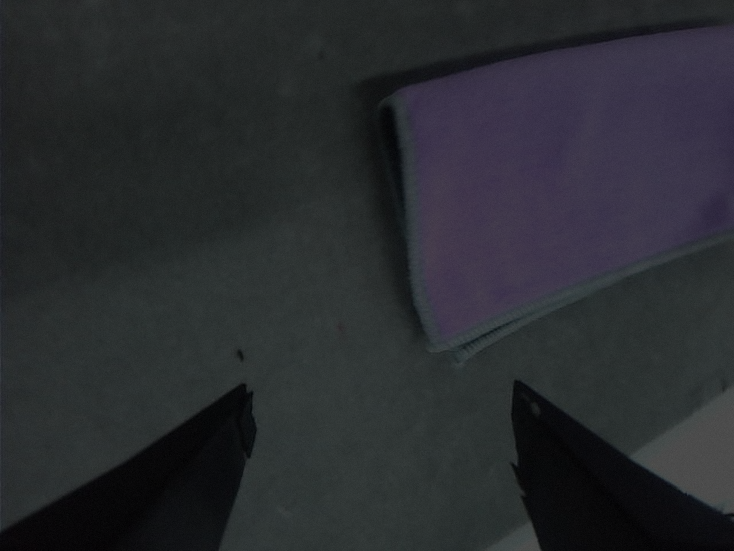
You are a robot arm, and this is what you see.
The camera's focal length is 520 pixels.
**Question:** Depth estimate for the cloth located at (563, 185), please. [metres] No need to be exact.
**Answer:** 0.26

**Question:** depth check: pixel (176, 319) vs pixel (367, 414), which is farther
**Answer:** pixel (367, 414)

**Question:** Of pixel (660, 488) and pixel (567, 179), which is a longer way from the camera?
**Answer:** pixel (567, 179)

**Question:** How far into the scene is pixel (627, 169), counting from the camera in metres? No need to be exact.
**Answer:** 0.28

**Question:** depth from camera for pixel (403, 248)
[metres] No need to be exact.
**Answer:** 0.24

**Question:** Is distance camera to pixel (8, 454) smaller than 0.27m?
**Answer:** Yep.

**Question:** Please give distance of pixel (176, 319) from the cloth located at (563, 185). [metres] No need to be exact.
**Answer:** 0.19

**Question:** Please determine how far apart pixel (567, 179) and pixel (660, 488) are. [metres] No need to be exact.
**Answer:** 0.20

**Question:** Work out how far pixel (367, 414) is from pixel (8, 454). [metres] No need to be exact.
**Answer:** 0.14

